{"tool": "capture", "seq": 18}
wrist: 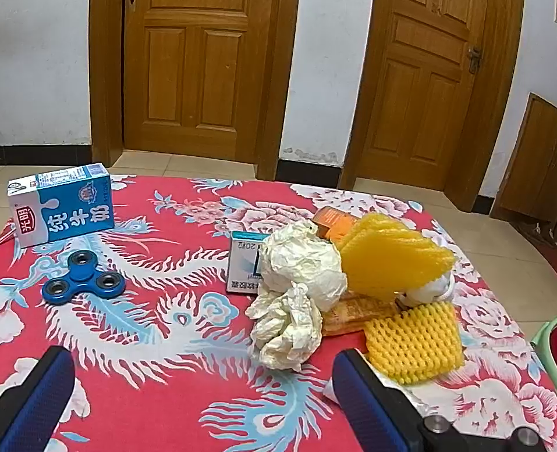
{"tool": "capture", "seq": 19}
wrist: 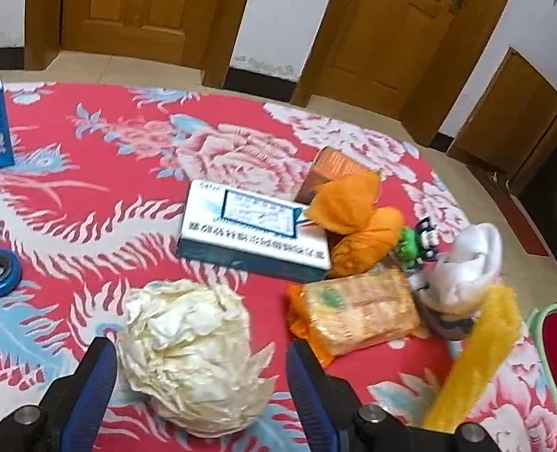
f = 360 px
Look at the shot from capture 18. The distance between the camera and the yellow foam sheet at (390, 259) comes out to 0.243 meters.
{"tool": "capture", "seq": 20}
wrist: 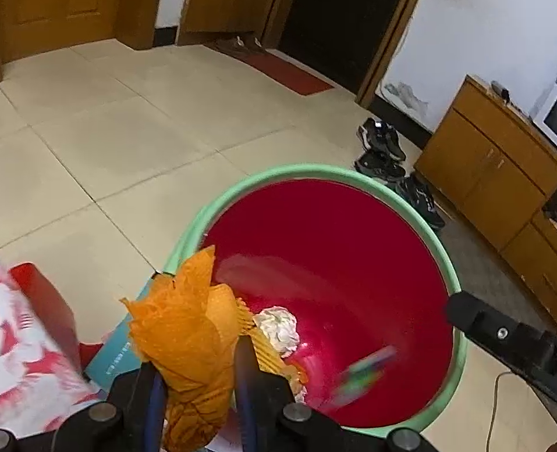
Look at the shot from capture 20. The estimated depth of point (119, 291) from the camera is 0.750 meters.
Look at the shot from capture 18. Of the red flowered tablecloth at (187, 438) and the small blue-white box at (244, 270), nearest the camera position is the red flowered tablecloth.
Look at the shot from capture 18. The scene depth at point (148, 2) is 1.556 meters.
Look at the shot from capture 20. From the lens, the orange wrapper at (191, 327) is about 0.097 meters away.
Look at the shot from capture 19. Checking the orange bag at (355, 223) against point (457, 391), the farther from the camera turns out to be the orange bag at (355, 223).
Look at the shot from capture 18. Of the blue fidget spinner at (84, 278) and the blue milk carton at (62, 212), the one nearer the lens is the blue fidget spinner.
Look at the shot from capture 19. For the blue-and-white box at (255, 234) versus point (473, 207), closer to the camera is the blue-and-white box at (255, 234).
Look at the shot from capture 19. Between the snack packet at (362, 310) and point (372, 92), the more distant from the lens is point (372, 92).
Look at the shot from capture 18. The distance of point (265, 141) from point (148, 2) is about 0.994 meters.
